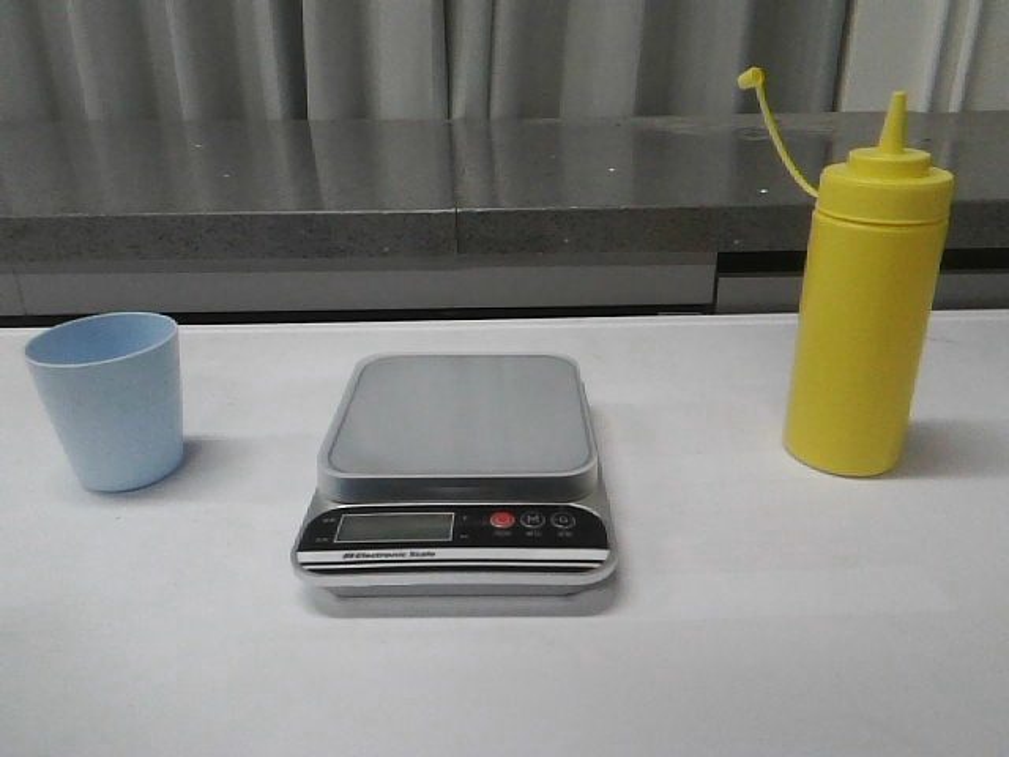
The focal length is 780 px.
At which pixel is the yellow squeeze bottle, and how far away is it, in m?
(871, 268), 0.389 m
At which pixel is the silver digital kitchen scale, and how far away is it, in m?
(456, 488), 0.386 m
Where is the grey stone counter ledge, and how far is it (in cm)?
(588, 185), 129.1 cm
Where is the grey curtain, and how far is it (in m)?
(63, 62), 1.257 m
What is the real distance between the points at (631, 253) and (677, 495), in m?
0.286
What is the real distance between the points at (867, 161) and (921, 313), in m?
0.082
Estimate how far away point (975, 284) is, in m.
0.668
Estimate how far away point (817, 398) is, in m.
0.430
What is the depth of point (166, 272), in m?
0.660
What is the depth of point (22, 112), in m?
1.216
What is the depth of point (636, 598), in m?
0.348
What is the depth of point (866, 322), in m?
0.400
